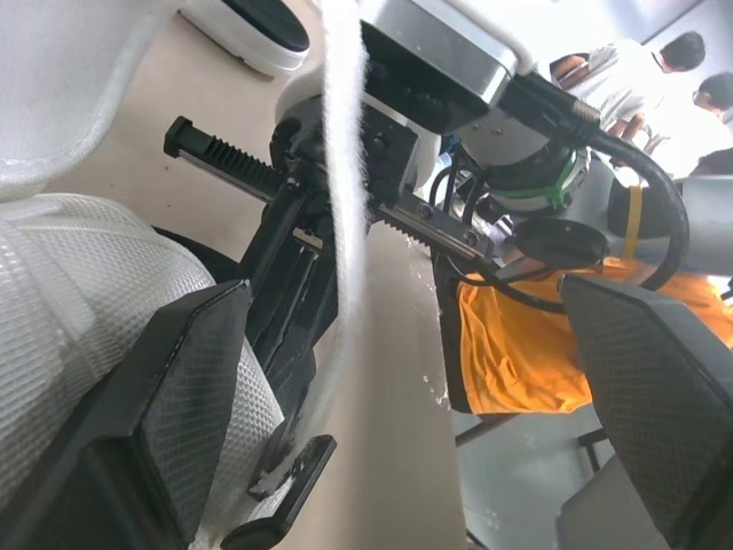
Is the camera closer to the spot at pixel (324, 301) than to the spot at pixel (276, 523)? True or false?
false
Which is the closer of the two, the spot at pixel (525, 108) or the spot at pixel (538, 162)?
spot at pixel (525, 108)
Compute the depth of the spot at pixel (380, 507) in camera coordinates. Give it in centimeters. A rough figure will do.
19
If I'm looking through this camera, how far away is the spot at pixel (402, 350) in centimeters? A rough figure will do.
26
